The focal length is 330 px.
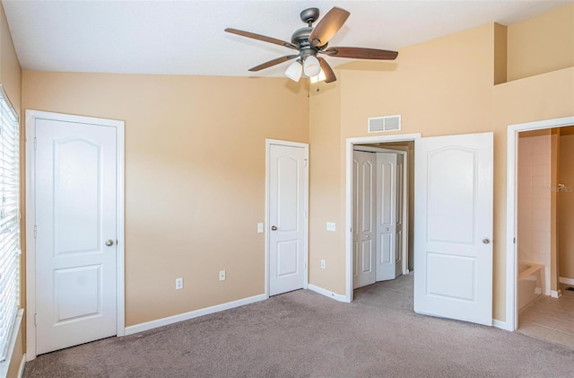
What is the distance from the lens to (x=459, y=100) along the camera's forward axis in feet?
11.5

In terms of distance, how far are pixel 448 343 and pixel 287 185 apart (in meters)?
2.65

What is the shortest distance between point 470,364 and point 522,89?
102 inches

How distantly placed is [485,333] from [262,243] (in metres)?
2.68

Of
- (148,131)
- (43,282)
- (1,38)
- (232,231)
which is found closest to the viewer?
(1,38)

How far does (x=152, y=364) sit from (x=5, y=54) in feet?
8.40

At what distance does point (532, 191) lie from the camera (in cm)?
459

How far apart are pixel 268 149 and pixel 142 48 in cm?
202

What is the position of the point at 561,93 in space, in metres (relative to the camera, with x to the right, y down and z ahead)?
(2.46, -0.85, 2.90)

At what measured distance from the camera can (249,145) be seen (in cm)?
424

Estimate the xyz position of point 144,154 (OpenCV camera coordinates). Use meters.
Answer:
(-1.50, -0.36, 3.44)

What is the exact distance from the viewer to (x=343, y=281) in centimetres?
430

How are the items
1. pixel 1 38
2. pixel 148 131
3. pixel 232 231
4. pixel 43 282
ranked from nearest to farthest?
1. pixel 1 38
2. pixel 43 282
3. pixel 148 131
4. pixel 232 231

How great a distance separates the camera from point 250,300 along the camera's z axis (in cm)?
425

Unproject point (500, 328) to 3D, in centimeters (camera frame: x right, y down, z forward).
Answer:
(220, 144, 336)

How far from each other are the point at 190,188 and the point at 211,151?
51 cm

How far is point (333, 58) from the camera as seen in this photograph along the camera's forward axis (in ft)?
12.9

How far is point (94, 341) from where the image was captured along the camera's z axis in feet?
10.4

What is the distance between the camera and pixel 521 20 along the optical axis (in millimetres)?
3316

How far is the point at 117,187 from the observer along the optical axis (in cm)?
328

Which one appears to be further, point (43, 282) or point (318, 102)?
point (318, 102)

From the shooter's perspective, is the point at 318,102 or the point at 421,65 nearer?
the point at 421,65
